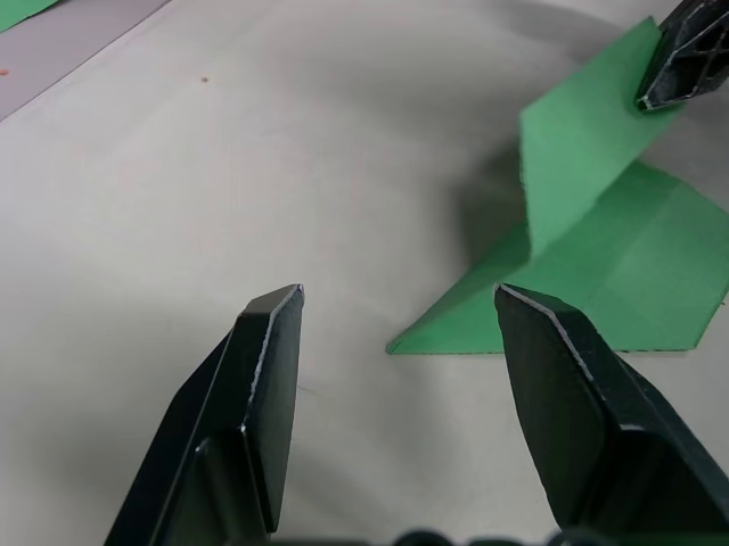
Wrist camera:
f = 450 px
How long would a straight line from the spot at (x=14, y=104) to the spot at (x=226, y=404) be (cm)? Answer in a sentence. The 3D distance between the spot at (x=14, y=104) and the spot at (x=226, y=404) comes to 22.1 cm.
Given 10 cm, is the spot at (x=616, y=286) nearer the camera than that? nope
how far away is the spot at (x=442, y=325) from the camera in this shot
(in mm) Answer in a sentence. The camera is separated from the spot at (x=442, y=325) by 145 mm.
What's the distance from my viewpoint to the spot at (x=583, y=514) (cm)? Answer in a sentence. The spot at (x=583, y=514) has a depth from the camera of 6.5 cm.
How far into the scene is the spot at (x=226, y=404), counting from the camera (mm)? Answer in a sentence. In this image, the depth of the spot at (x=226, y=404) is roughly 61 mm.
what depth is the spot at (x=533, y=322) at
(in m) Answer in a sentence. The z-distance from the camera to the spot at (x=533, y=322) is 0.079 m.
